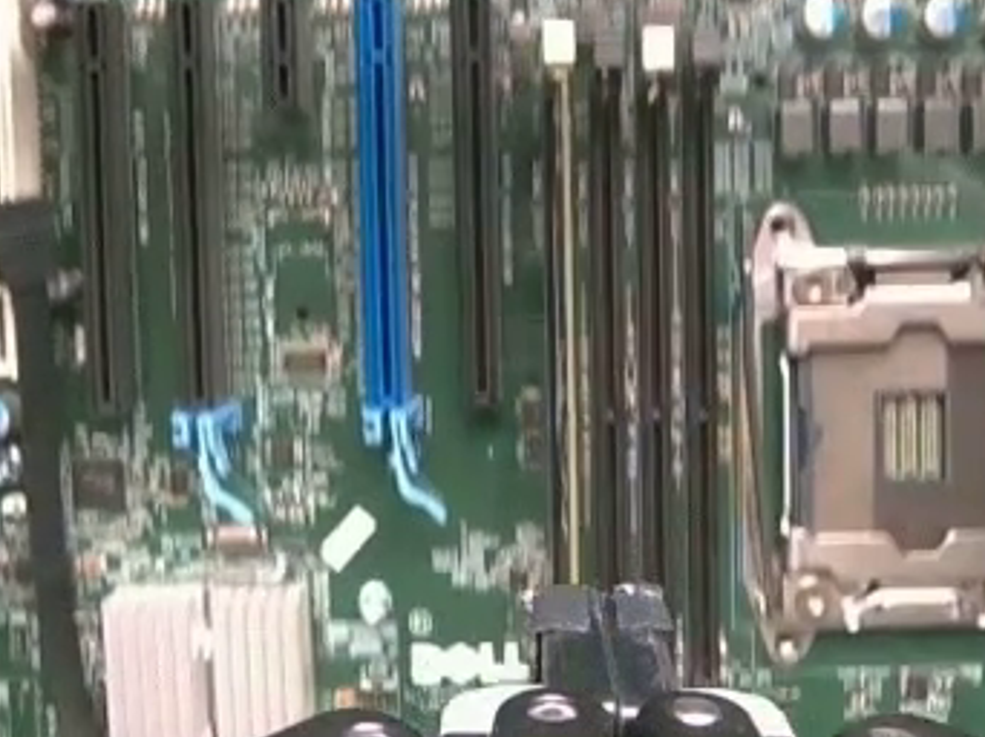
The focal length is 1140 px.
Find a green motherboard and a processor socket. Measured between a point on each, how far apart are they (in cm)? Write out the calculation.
Green motherboard: pixel (646, 27), depth ≈ 24.9 cm
Processor socket: pixel (920, 364), depth ≈ 25.2 cm
Offset in the image plane ≈ 9.6 cm
Depth offset = 25.2 - 24.9 = 0.3 cm
Distance = √(offset in the image plane² + depth offset²) = √(9.6² + 0.3²) = 9.6 cm
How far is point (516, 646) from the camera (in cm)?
25.7
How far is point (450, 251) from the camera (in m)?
0.254
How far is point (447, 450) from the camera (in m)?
0.256
